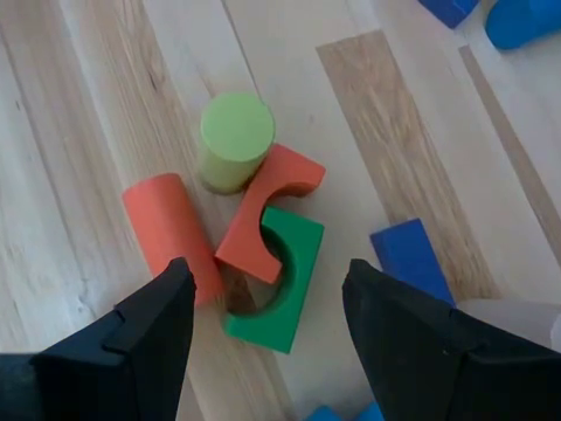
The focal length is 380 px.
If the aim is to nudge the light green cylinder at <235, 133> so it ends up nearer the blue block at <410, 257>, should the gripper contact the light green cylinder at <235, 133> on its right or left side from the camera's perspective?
Left
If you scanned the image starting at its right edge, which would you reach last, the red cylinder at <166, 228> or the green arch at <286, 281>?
The red cylinder
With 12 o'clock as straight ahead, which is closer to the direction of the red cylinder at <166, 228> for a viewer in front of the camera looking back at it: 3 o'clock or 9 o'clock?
3 o'clock
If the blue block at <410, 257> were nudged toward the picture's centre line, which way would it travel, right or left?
Left
